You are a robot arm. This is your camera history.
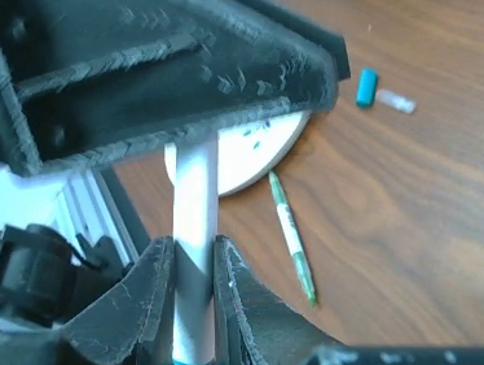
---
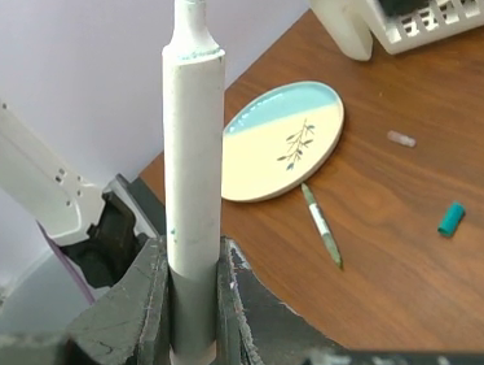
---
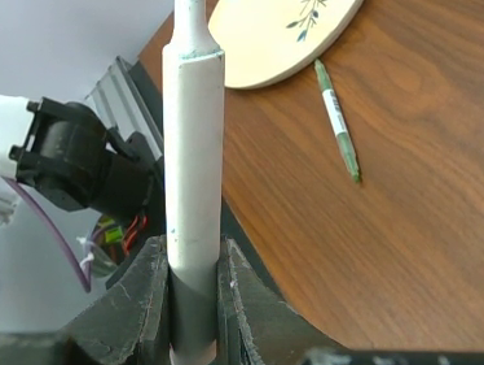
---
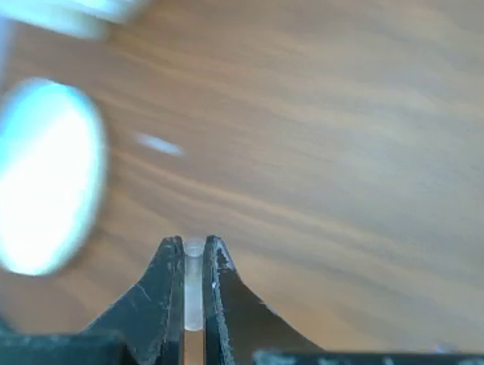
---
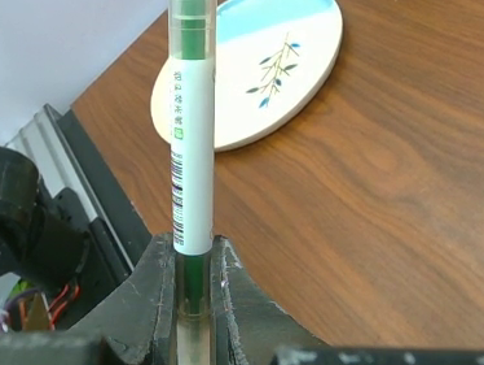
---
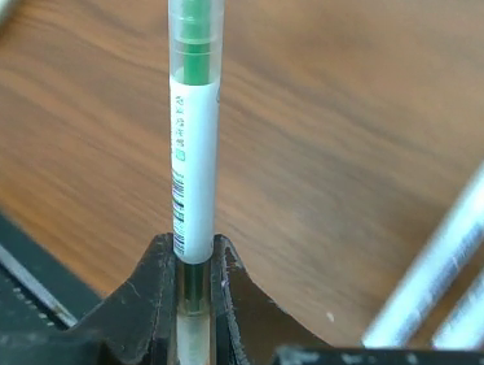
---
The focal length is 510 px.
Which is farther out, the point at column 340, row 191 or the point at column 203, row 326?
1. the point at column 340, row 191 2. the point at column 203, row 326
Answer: 1. the point at column 340, row 191
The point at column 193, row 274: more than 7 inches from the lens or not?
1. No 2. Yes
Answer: 1. No
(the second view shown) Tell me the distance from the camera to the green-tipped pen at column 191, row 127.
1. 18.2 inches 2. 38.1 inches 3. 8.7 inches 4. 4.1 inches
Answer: 4. 4.1 inches
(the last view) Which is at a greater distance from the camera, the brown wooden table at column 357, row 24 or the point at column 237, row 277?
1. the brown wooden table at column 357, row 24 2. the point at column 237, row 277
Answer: 1. the brown wooden table at column 357, row 24
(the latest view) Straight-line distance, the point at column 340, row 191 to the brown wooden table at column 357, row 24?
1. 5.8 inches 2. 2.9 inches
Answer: 2. 2.9 inches
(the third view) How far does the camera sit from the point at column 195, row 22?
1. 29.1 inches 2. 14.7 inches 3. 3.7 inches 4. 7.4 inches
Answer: 3. 3.7 inches
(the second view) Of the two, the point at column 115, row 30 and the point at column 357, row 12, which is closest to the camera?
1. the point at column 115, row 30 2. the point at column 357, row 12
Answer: 2. the point at column 357, row 12
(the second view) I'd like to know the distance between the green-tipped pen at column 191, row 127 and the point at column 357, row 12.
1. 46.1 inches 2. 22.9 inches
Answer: 2. 22.9 inches
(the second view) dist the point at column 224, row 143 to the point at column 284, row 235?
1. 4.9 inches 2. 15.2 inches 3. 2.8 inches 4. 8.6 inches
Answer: 4. 8.6 inches
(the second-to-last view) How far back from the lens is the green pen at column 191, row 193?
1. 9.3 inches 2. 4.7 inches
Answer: 2. 4.7 inches
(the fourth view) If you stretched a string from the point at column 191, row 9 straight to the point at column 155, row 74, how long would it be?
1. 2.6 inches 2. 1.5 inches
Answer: 1. 2.6 inches
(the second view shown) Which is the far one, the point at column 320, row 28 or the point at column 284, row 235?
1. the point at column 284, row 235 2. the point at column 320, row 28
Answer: 2. the point at column 320, row 28
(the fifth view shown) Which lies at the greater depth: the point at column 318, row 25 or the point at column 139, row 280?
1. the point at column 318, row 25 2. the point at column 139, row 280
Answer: 1. the point at column 318, row 25
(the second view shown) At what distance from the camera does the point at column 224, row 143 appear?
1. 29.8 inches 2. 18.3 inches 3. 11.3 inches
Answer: 1. 29.8 inches
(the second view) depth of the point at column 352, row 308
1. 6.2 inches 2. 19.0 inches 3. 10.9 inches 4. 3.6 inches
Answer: 2. 19.0 inches
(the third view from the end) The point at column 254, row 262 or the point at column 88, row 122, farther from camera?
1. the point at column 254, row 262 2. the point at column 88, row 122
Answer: 2. the point at column 88, row 122
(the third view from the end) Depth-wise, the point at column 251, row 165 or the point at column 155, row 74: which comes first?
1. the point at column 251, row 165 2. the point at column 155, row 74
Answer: 1. the point at column 251, row 165
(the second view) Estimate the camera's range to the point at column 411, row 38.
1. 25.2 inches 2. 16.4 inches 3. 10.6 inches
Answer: 1. 25.2 inches
